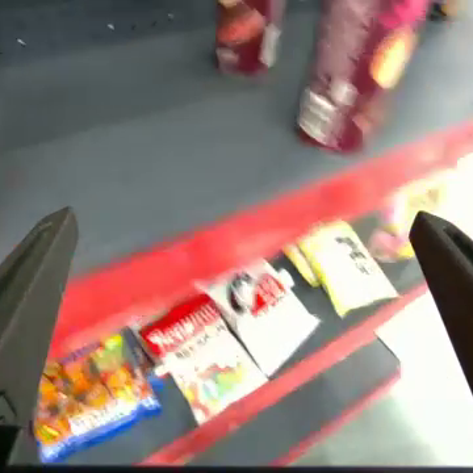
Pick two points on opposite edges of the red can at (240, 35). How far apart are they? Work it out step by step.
True size: about 6.3 cm
Endpoints: (216, 34), (278, 38)
Apparent size = sqrt((278 - 216)^2 + (38 - 34)^2) = 62 px
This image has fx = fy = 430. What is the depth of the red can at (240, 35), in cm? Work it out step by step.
Distance = focal length * true size / apparent size = 430 * 6.3 / 62 = 43.7 cm
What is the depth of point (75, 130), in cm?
35.5
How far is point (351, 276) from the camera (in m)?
0.777
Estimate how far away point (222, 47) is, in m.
0.435
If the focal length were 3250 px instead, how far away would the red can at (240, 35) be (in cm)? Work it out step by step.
Distance = focal length * true size / apparent size = 3250 * 6.3 / 62 = 330.2 cm
